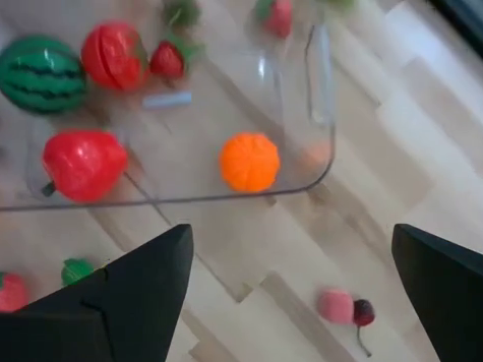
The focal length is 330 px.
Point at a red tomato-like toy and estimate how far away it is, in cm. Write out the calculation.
Position in the image: (83, 163)
Edge pixels: (85, 130), (85, 201)
Size in pixels = 201 - 130 = 71 px
Actual size ≈ 5.5 cm
Distance from the camera = focal length * actual size / size in pixels = 330 * 5.5 / 71 = 25.6 cm
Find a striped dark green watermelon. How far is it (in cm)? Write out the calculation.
Position in the image: (41, 73)
Edge pixels: (39, 35), (39, 113)
Size in pixels = 113 - 35 = 78 px
Actual size ≈ 6.0 cm
Distance from the camera = focal length * actual size / size in pixels = 330 * 6.0 / 78 = 25.4 cm
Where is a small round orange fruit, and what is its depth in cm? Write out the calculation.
Position in the image: (249, 162)
Edge pixels: (219, 162), (280, 162)
Size in pixels = 280 - 219 = 61 px
Actual size ≈ 5.1 cm
Distance from the camera = focal length * actual size / size in pixels = 330 * 5.1 / 61 = 27.6 cm
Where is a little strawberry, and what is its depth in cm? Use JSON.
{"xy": [165, 60], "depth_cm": 28.7}
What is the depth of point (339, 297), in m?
0.285
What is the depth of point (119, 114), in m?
0.304
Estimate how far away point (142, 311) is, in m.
0.071
